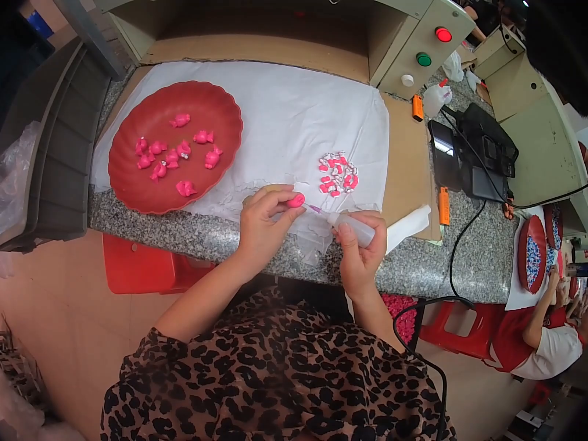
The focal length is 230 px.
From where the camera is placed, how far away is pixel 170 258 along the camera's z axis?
572 millimetres

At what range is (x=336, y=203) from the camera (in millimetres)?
357

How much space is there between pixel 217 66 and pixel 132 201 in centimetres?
32.6

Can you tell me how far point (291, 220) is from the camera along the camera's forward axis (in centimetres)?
31.4

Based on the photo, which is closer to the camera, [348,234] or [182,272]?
[348,234]

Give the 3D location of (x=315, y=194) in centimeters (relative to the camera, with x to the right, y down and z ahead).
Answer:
(3.4, -4.0, 35.5)

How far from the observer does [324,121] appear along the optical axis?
0.38 metres

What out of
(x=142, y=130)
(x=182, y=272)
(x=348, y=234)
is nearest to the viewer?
(x=348, y=234)

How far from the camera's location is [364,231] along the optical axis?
0.882ft

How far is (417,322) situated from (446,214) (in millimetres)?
934

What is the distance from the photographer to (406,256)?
1.222ft

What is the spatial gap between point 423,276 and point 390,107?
0.35 m

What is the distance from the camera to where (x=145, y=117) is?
1.111 ft

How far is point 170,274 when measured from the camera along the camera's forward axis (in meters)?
0.57

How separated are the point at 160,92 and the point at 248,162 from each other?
0.24 metres

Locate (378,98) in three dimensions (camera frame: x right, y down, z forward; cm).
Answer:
(17.7, -25.7, 39.8)

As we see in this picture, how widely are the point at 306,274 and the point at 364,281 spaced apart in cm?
10.1

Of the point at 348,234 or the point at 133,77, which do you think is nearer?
the point at 348,234

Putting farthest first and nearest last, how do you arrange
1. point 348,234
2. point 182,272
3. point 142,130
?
point 182,272 > point 142,130 > point 348,234

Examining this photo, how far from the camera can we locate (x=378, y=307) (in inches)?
12.17

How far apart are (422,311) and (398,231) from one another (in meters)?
0.98

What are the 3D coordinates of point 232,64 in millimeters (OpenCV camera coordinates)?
(-121, -332, 380)

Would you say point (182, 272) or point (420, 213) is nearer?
point (420, 213)
